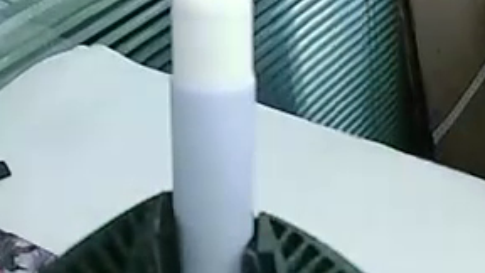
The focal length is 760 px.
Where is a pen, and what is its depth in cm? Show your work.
Pixel: (209, 137)
Opposite edges: (180, 235), (252, 235)
Span in pixels = 252 - 180 = 72 px
Real span ~ 1.3 cm
Distance = focal length * real span / span in pixels = 760 * 1.3 / 72 = 13.7 cm
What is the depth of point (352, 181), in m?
0.560
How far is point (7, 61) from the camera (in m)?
0.814
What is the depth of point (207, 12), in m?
0.121
